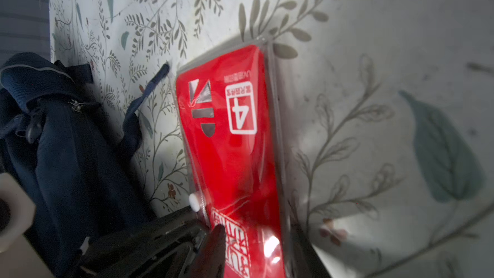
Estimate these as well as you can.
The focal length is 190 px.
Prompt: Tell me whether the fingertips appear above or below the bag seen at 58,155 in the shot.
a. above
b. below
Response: b

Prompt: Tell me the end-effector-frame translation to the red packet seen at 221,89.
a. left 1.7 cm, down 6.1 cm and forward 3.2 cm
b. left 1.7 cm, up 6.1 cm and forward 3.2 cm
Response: b

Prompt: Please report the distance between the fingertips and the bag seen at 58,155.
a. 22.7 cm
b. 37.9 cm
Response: a

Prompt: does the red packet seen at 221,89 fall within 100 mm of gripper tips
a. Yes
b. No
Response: a

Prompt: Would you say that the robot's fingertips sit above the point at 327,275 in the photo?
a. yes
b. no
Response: a

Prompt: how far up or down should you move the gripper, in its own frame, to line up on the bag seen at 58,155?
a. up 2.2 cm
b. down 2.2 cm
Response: b

